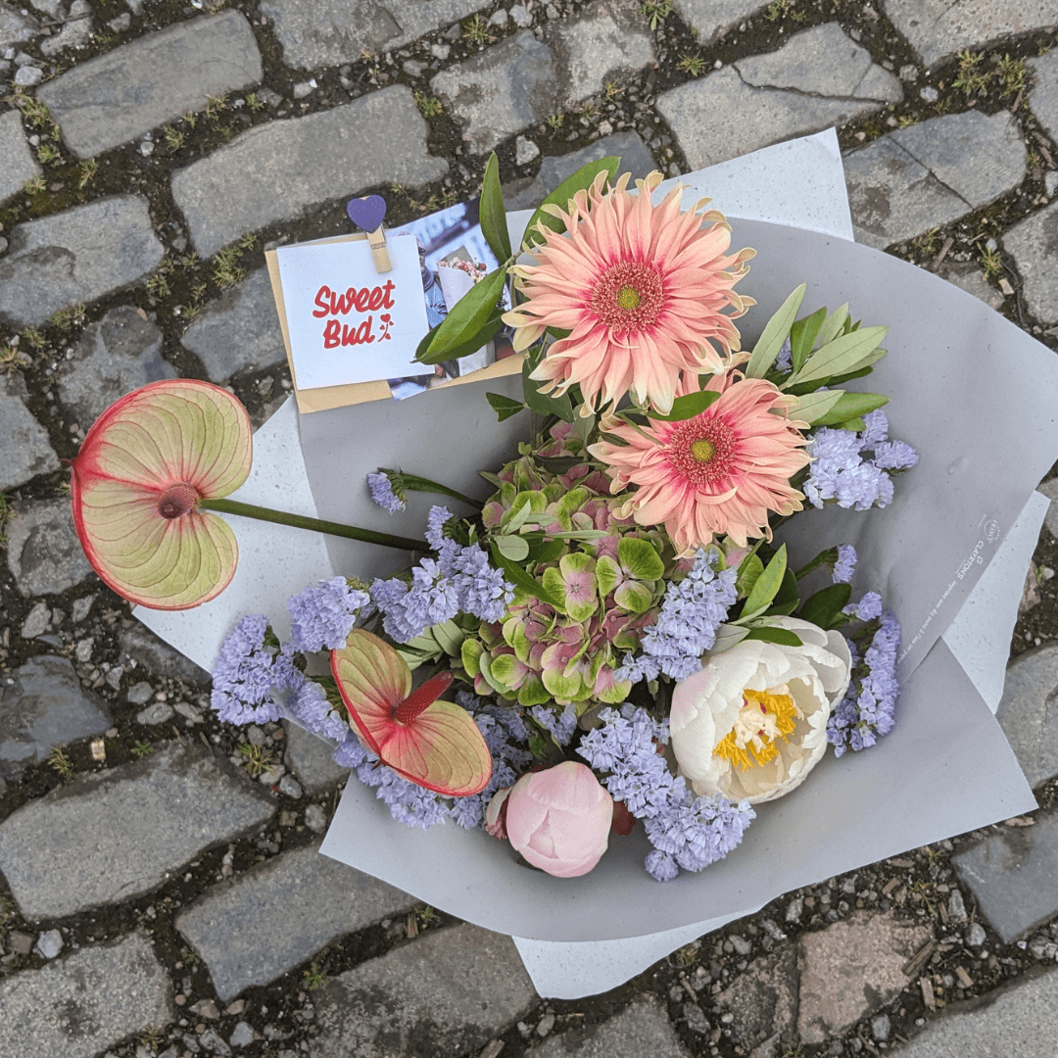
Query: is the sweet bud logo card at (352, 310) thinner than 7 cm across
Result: No.
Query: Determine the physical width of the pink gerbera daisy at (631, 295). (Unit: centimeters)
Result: About 12.7 cm.
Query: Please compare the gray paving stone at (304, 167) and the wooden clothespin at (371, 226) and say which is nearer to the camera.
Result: The wooden clothespin.
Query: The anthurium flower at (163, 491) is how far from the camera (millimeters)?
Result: About 655 mm.
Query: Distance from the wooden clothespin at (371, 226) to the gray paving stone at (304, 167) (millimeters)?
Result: About 378 mm.
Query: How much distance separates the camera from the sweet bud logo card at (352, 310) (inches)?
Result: About 30.5 in.
